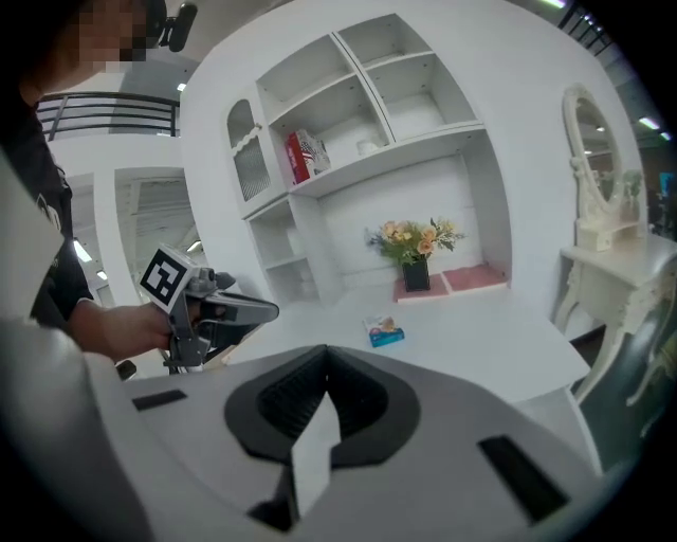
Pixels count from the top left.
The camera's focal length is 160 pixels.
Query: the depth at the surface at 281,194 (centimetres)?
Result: About 56.2 centimetres.
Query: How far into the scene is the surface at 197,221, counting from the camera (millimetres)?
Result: The surface at 197,221 sits about 1298 millimetres away.
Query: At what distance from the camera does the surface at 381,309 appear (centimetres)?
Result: About 56.5 centimetres from the camera.
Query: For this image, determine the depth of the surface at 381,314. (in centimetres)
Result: 49.4 centimetres.
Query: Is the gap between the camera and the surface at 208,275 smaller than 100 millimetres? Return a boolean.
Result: False
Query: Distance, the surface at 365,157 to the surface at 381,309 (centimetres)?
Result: I'd say 51.9 centimetres.
